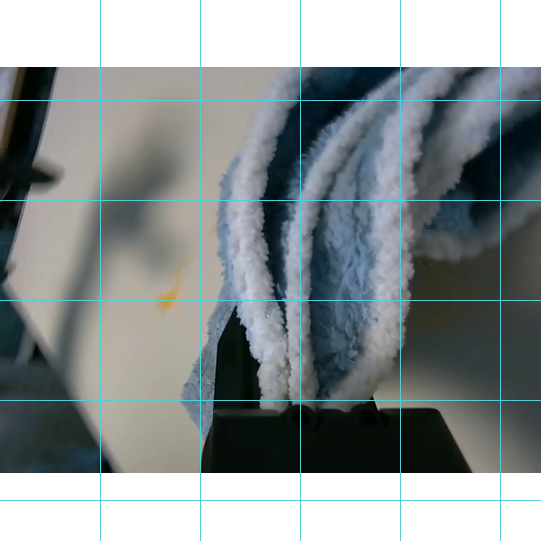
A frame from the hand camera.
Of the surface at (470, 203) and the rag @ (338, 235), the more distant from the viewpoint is the surface at (470, 203).
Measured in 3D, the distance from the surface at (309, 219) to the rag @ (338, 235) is 0.4 in.
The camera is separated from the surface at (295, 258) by 3.7 in.
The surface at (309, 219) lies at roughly 3.7 in from the camera.
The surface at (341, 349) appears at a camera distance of 3.7 in.
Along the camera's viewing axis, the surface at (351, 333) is 3.7 in out.
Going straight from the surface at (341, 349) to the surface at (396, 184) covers 1.9 in.
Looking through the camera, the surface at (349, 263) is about 3.7 in away.
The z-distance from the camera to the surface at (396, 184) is 3.4 in.
